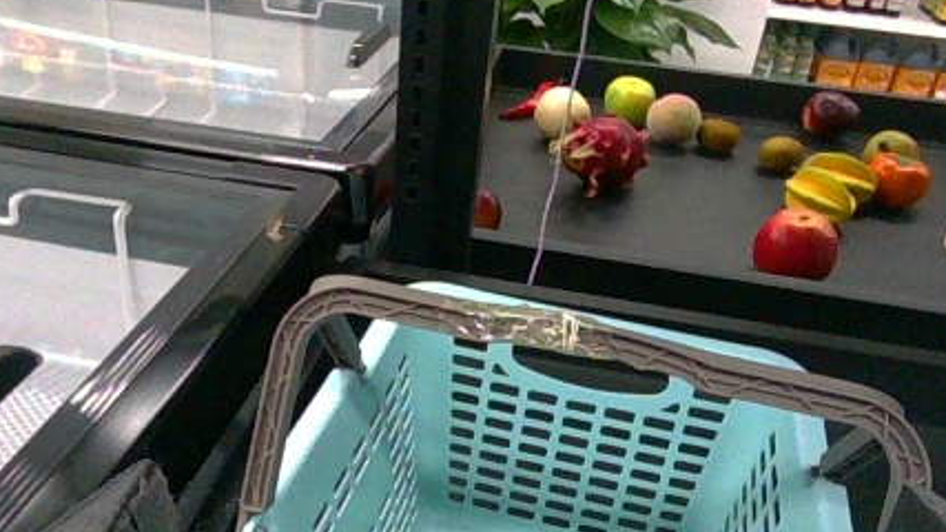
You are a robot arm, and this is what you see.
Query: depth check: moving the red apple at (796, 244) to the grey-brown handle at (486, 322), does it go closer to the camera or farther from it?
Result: closer
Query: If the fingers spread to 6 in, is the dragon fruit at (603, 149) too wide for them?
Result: no
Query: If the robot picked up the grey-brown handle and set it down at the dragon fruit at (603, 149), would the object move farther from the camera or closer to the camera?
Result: farther
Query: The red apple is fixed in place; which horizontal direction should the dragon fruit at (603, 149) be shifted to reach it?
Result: right
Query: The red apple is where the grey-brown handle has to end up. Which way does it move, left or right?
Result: right
